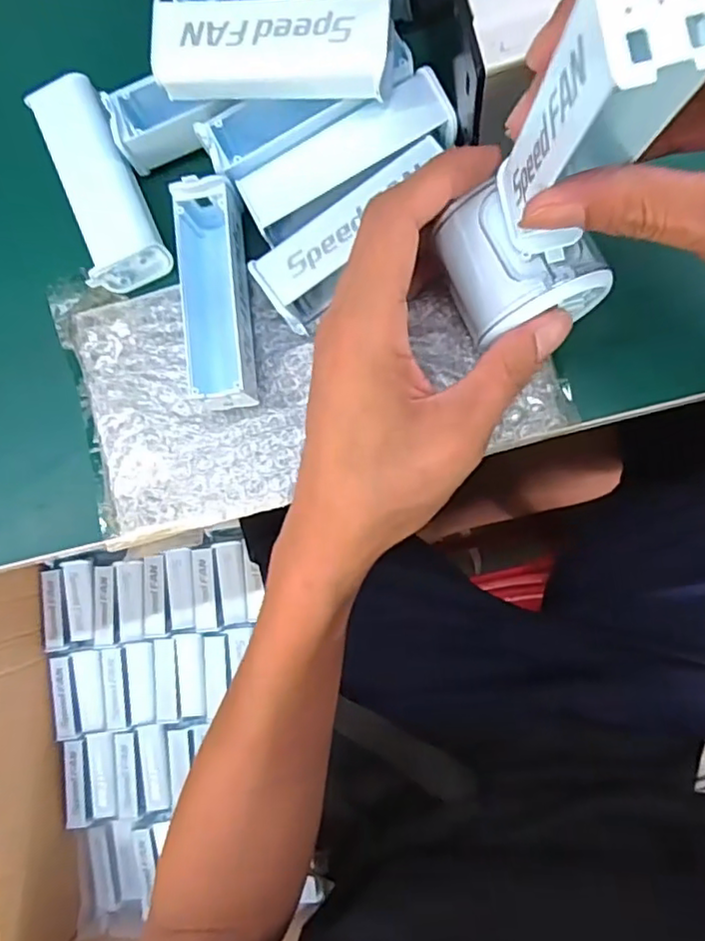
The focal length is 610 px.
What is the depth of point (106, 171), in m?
0.288
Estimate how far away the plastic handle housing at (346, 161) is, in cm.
27.9
